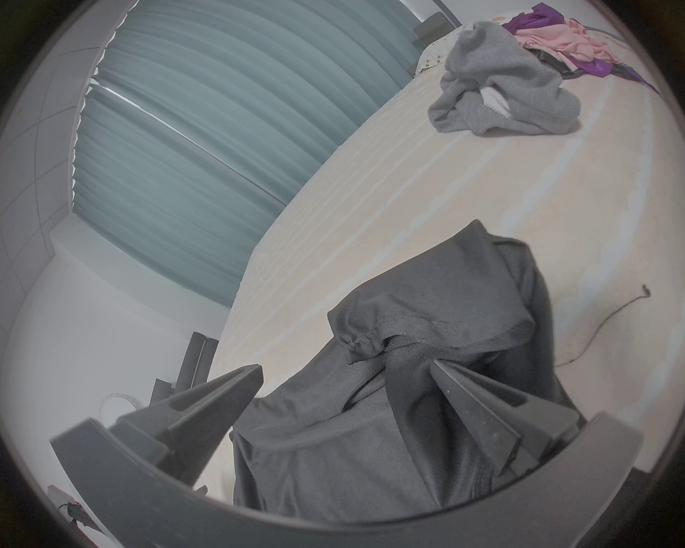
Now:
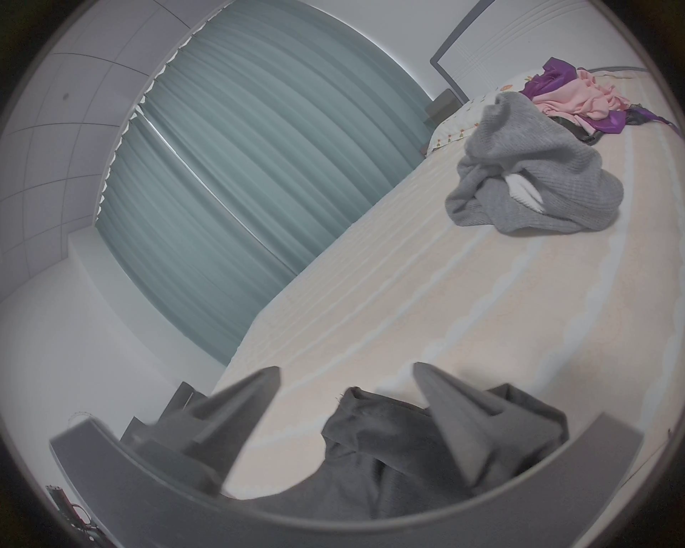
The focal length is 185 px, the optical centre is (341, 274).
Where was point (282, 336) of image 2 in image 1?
[283, 254]
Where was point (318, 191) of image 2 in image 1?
[300, 117]
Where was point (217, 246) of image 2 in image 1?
[202, 191]
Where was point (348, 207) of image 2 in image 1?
[334, 130]
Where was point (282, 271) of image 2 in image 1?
[272, 204]
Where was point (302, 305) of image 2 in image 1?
[299, 225]
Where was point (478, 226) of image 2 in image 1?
[457, 131]
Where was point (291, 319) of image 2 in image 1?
[290, 239]
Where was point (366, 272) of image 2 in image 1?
[358, 181]
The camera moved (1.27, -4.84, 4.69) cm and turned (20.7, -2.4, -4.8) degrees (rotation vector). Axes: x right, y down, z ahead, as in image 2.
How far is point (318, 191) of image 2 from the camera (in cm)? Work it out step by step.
Same point in image 1: (300, 117)
Lens distortion: too large to triangulate
Depth ≈ 123.3 cm
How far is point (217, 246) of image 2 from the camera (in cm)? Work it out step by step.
Same point in image 1: (202, 191)
Lens distortion: too large to triangulate
Depth ≈ 136.7 cm
